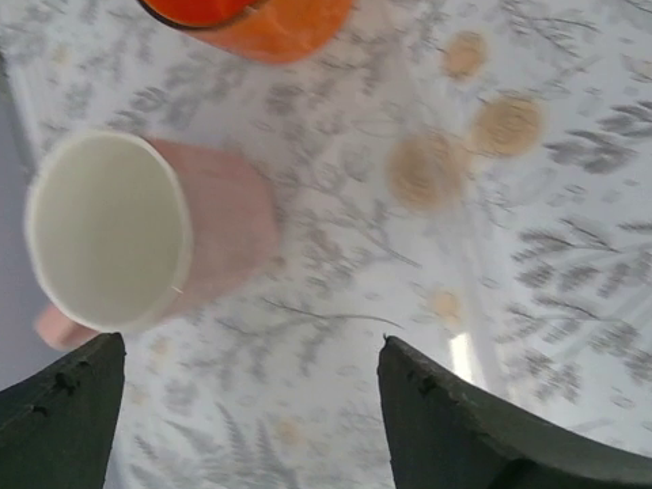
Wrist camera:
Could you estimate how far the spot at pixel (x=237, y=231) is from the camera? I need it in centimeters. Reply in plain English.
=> From where the picture was taken, the spot at pixel (x=237, y=231) is about 27.7 cm away.
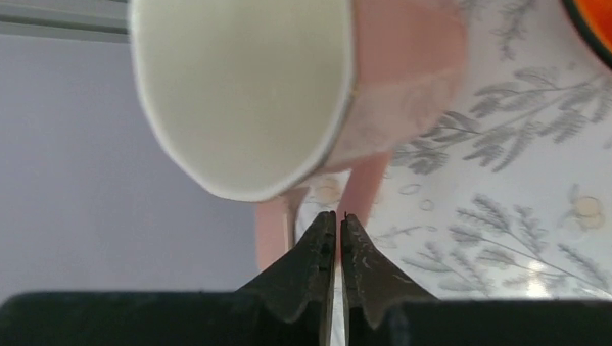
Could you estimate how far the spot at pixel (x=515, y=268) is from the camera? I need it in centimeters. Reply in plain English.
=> From where the picture was taken, the spot at pixel (x=515, y=268) is about 19.1 cm away.
